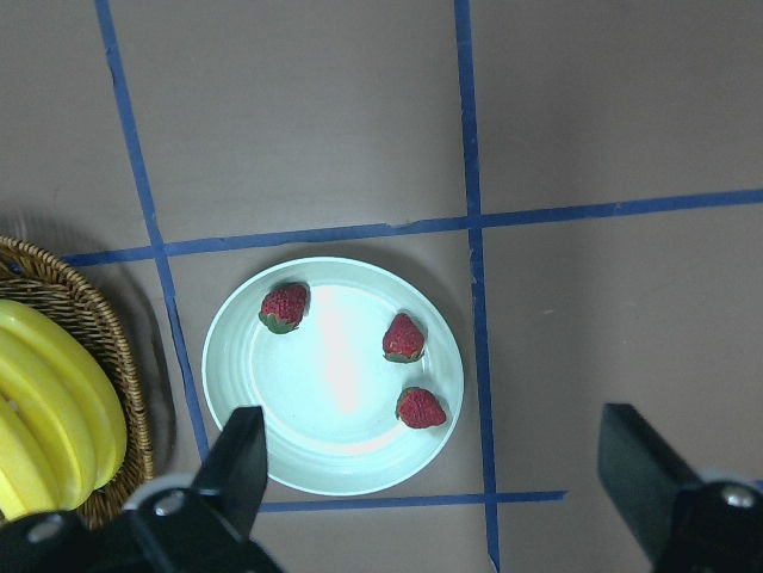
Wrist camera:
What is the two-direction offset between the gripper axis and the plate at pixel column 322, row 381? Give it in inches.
3 in left, 4 in down
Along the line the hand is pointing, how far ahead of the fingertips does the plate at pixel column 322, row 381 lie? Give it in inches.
10 in
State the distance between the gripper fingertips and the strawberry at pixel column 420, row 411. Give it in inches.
10 in
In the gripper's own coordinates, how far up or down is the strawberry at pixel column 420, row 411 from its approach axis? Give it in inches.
4 in down
